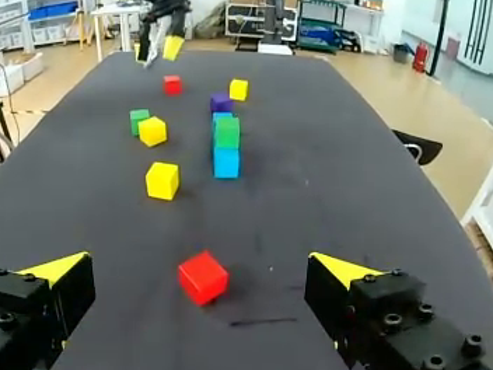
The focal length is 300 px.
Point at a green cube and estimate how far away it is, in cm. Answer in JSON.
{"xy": [137, 115], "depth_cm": 45.4}
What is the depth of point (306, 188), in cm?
36.5
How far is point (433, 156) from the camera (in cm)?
88.1
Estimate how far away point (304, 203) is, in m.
0.342
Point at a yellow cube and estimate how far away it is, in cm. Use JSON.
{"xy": [163, 178], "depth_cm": 33.2}
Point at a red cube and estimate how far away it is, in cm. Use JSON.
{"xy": [203, 276], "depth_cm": 22.7}
